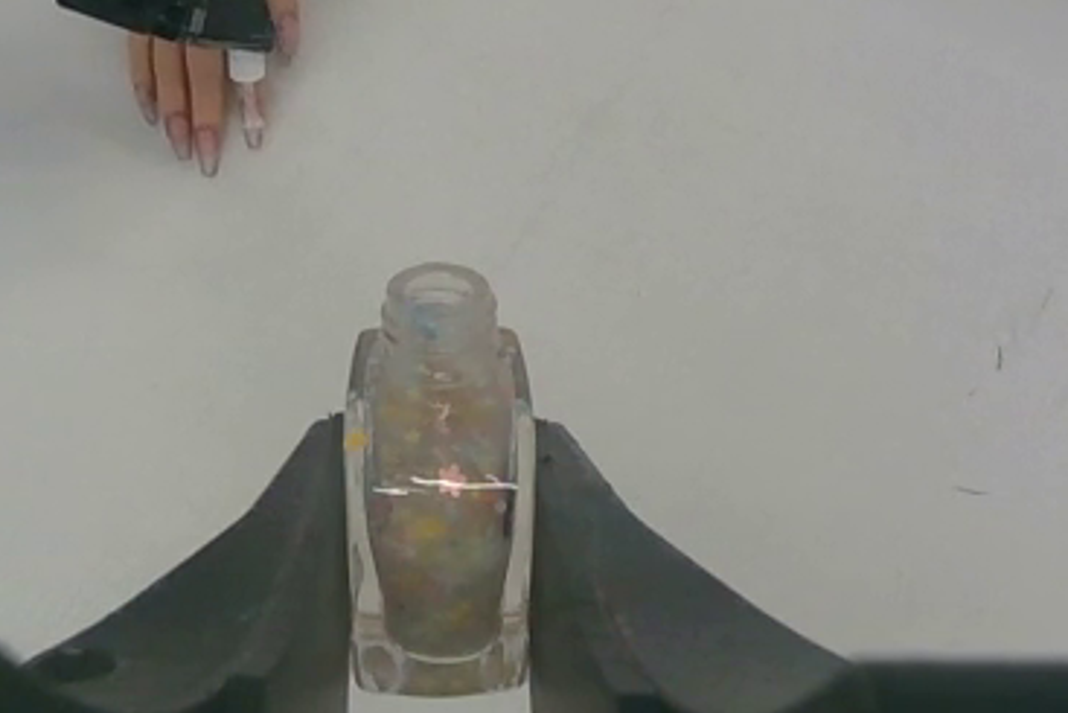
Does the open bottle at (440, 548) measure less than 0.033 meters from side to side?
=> yes
